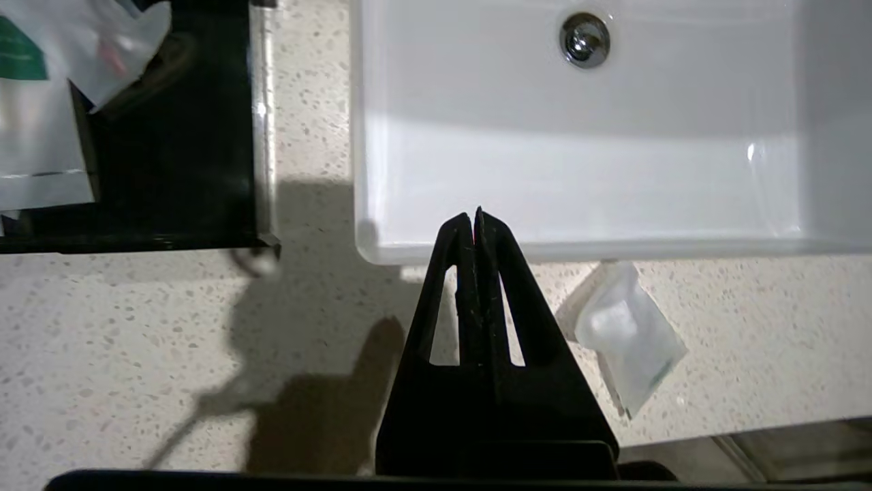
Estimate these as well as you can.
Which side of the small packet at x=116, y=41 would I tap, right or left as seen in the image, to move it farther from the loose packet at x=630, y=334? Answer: right
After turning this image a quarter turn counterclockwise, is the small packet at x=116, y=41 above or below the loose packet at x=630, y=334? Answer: below
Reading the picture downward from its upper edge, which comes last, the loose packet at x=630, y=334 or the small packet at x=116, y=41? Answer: the loose packet
